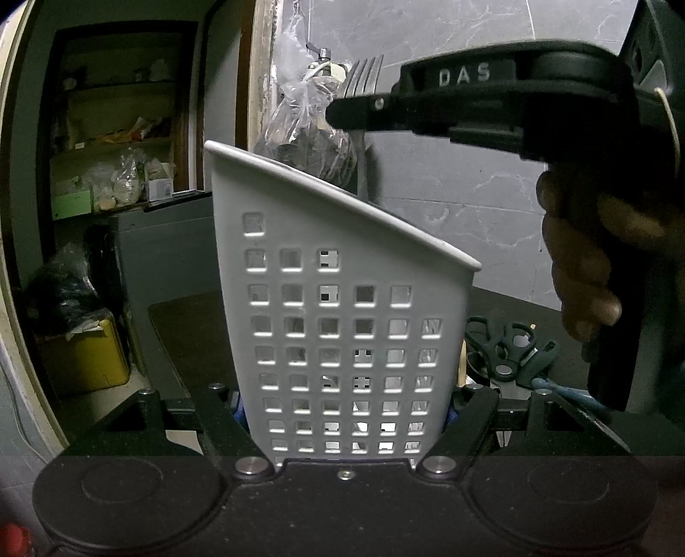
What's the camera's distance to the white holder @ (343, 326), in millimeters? 89 millimeters
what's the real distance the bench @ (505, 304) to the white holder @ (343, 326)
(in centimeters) 43.7 centimeters
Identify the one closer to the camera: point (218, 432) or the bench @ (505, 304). point (218, 432)
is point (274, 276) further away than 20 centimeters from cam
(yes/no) no
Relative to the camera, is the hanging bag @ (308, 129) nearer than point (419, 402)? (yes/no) no
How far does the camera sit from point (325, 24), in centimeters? 64.1 centimeters
